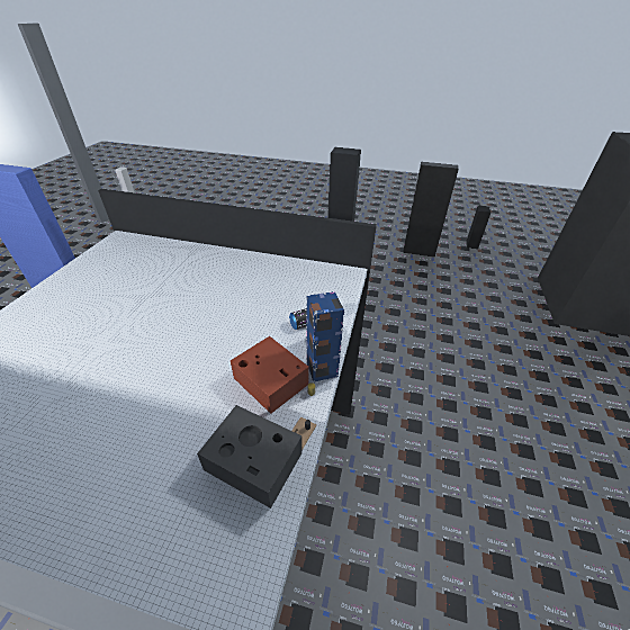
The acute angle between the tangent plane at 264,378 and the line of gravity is 90 degrees.
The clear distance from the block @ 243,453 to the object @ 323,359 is 182 mm.
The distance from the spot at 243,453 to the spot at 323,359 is 288 mm.
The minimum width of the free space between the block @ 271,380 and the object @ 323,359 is 13 mm.
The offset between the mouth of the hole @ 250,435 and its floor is 12 mm.
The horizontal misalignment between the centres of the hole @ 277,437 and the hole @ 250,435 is 56 mm.
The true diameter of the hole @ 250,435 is 48 mm.
